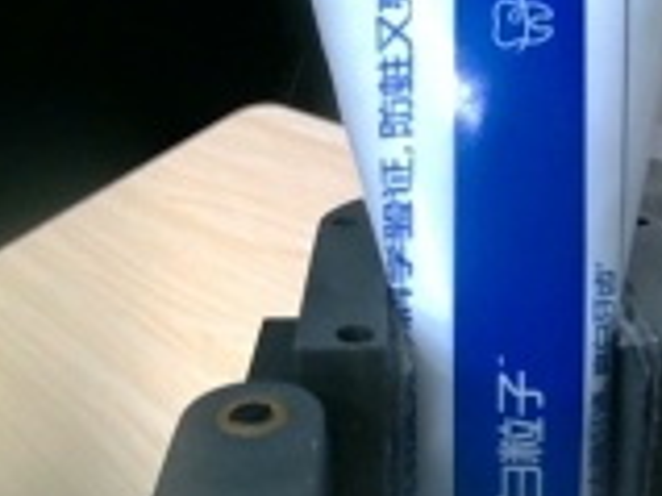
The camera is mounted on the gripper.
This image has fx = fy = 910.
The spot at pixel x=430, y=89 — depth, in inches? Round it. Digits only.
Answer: 3
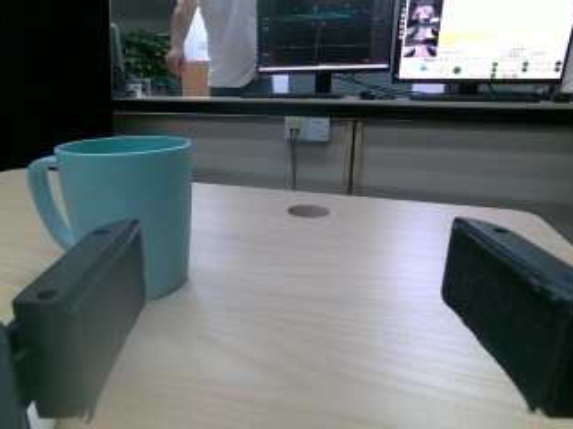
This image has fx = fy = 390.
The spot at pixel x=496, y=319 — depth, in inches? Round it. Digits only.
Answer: 3
